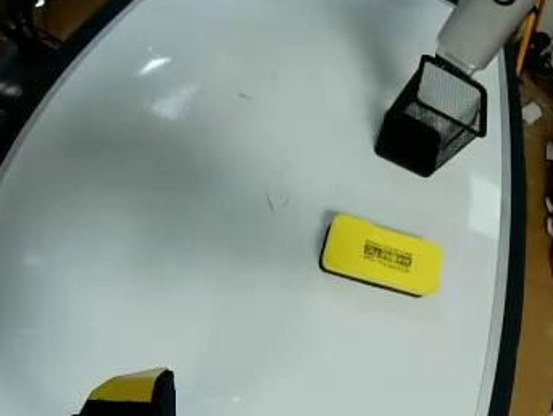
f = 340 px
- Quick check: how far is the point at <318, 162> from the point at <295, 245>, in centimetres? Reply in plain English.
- Between the point at <318, 162> and the point at <295, 245>, the distance is 9.1 cm.
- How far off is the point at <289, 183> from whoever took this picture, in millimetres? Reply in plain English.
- The distance between the lens and the point at <289, 183> is 326 mm.
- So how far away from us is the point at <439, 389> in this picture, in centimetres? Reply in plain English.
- The range from the camera to the point at <439, 389> is 26.2 cm.
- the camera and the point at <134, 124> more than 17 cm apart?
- Yes.
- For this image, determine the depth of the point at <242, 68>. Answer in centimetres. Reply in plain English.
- Looking through the camera, the point at <242, 68> is about 37.4 cm away.
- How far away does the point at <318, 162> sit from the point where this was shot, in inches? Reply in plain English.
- In this image, the depth of the point at <318, 162> is roughly 13.3 in.
